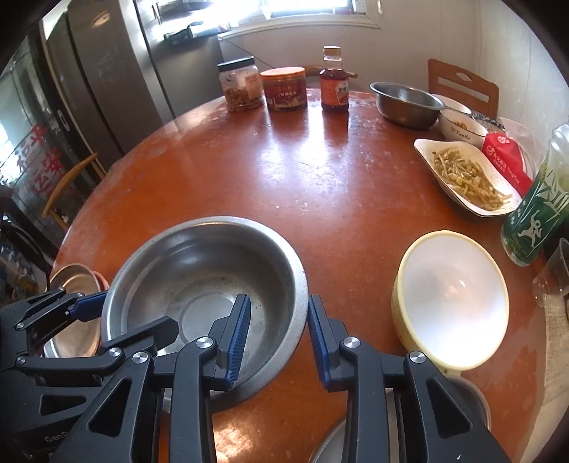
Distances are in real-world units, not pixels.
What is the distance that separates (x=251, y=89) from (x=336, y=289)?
1.623ft

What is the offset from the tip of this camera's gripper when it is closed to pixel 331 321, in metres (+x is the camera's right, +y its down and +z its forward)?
(0.023, 0.001, -0.031)

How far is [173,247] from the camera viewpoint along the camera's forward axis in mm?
169

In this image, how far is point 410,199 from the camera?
0.771 feet

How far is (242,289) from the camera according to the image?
0.559ft

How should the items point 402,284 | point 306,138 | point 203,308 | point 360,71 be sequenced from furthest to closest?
point 360,71, point 306,138, point 203,308, point 402,284

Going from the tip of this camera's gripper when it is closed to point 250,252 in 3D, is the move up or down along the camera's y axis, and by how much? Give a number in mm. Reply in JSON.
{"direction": "up", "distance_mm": 29}

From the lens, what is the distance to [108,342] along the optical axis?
79 millimetres

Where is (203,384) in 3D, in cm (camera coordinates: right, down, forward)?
(-2.7, 4.9, 6.2)

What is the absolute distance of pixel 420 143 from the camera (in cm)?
25.1

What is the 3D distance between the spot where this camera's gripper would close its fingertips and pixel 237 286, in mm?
56

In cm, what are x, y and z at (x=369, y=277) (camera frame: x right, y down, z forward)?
(8.1, 3.1, 18.8)

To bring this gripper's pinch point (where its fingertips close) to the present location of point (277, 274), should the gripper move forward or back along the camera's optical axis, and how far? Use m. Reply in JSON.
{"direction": "forward", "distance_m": 0.022}

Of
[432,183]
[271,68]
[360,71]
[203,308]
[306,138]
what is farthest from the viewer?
[271,68]

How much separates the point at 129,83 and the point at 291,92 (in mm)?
791

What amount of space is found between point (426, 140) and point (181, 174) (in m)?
0.41

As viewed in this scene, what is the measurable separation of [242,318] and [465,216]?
0.941 feet

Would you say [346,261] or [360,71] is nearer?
[346,261]

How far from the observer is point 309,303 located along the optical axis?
0.12 metres

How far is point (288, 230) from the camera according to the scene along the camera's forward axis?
0.23 metres

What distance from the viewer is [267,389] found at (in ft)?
0.47

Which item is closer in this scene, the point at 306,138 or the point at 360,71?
the point at 306,138

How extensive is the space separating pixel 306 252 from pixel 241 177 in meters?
0.16

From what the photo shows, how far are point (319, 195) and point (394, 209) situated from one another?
9.3 centimetres

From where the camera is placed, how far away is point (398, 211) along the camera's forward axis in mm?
227

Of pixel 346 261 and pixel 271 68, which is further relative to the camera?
pixel 271 68

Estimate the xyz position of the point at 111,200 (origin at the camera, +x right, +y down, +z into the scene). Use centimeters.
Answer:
(-34.5, -8.7, 34.1)
